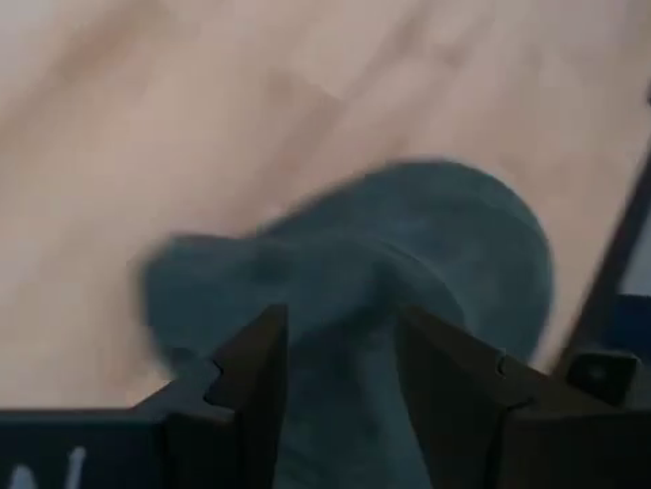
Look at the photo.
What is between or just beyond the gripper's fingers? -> Dark teal fabric
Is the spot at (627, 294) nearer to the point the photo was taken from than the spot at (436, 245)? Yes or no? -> no
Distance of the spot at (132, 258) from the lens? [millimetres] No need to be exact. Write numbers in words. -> two hundred twenty millimetres
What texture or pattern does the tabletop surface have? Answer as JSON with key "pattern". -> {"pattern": "wood grain"}
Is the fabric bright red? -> No, the fabric is dark teal.
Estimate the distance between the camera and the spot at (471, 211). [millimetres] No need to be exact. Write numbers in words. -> two hundred forty-four millimetres
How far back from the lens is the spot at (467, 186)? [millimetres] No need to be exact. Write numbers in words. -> two hundred fifty millimetres
